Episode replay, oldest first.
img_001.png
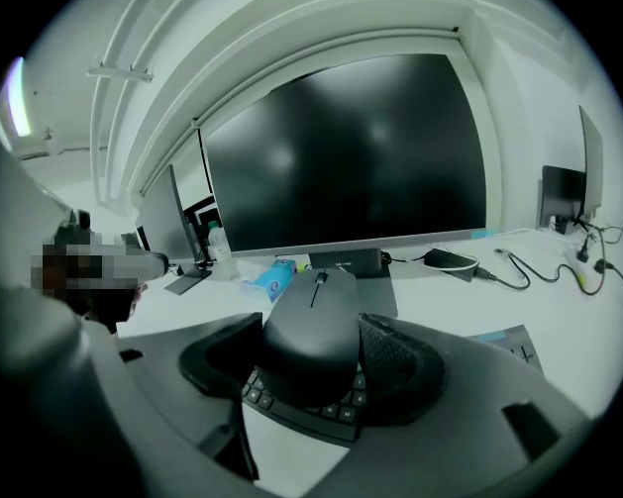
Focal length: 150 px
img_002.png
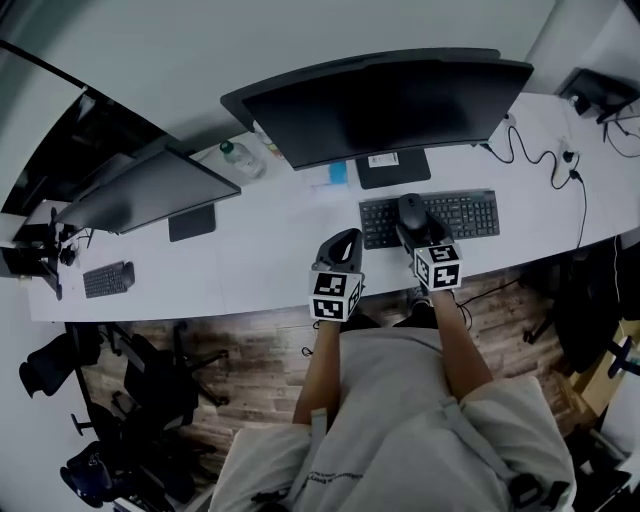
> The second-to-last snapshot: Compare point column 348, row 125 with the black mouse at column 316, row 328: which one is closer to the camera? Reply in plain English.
The black mouse at column 316, row 328.
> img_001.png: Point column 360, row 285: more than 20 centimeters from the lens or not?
Yes.
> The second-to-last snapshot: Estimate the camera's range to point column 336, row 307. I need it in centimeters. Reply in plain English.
It's 8.8 centimeters away.
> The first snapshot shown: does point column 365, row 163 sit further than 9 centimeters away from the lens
Yes.
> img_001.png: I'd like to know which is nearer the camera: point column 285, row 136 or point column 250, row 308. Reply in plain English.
It looks like point column 285, row 136 is nearer.
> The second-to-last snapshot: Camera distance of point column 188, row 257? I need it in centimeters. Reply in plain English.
It's about 41.4 centimeters away.
